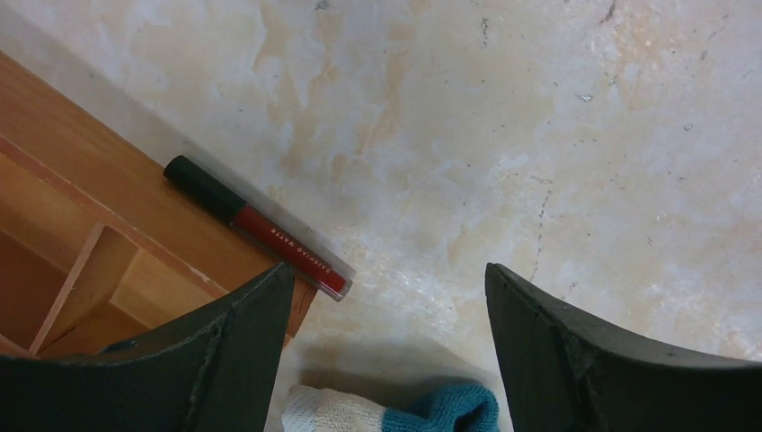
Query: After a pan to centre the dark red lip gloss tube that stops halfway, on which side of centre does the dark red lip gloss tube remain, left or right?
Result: Left.
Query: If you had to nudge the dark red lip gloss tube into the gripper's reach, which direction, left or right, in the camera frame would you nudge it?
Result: Right.
